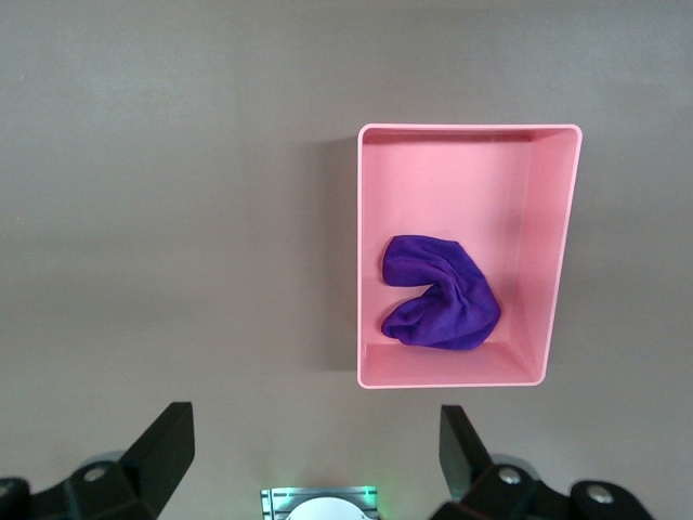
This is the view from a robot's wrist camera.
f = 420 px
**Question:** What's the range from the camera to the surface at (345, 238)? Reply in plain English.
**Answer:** Close to 57.5 centimetres.

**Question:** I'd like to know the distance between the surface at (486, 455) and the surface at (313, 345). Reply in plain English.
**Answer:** My estimate is 52.0 centimetres.

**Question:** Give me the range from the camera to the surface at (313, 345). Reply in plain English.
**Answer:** Its depth is about 62.3 centimetres.

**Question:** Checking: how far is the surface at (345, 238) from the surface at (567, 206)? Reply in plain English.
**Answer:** approx 27.4 centimetres

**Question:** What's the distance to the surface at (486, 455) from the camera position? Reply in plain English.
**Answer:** Looks like 11.5 centimetres.

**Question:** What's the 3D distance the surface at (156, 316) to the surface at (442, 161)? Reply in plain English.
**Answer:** They're about 45.6 centimetres apart.

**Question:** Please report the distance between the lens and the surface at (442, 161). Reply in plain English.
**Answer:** I'd estimate 54.4 centimetres.

